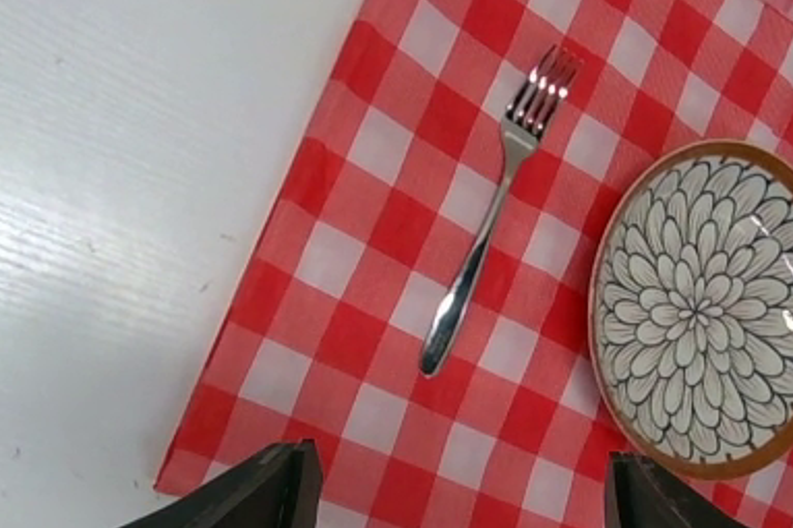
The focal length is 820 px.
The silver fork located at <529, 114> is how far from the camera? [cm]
45.3 centimeters.
